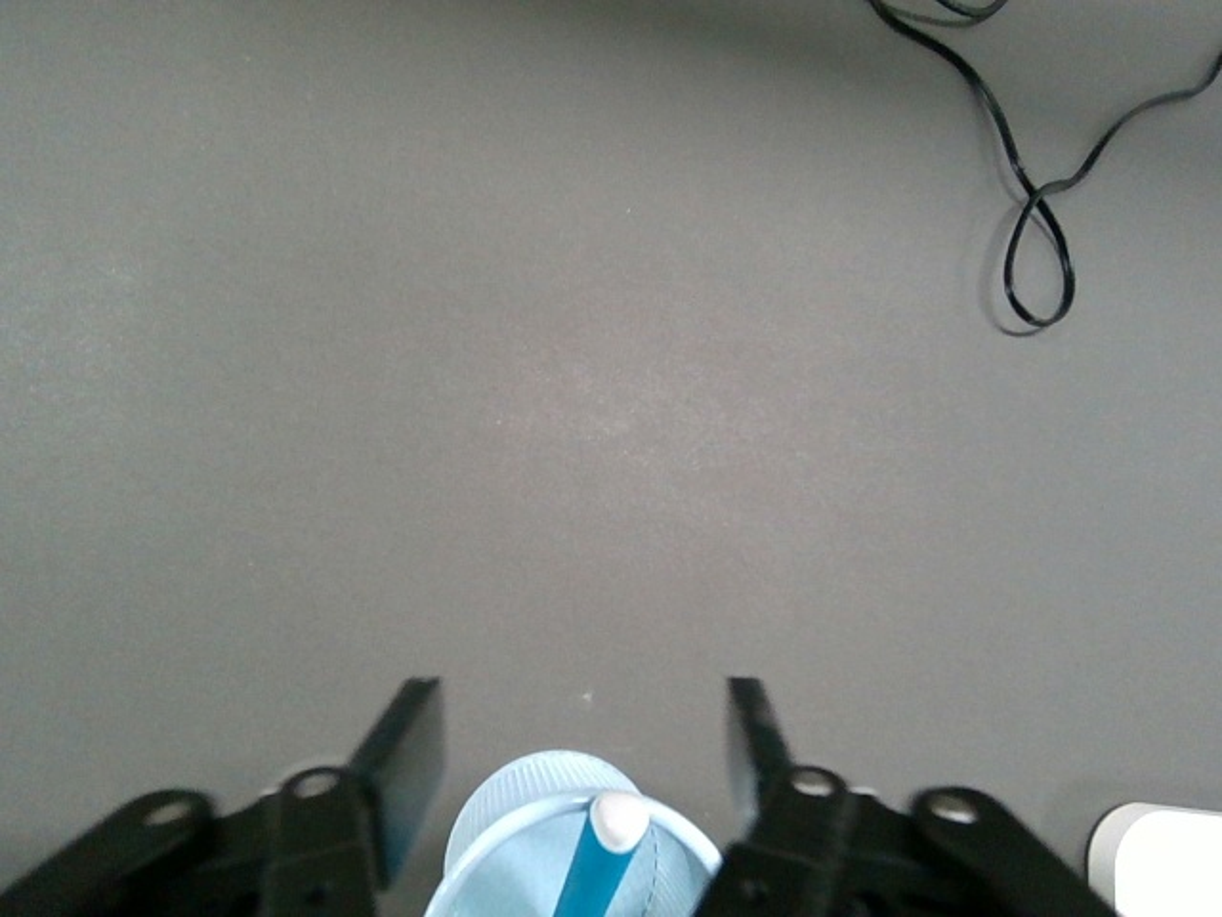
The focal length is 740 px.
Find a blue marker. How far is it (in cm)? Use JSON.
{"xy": [617, 822], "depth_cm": 17.3}
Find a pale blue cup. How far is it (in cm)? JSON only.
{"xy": [516, 831], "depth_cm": 18.2}
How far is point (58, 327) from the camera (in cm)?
28.1
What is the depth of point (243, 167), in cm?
30.7
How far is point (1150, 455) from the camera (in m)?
0.36
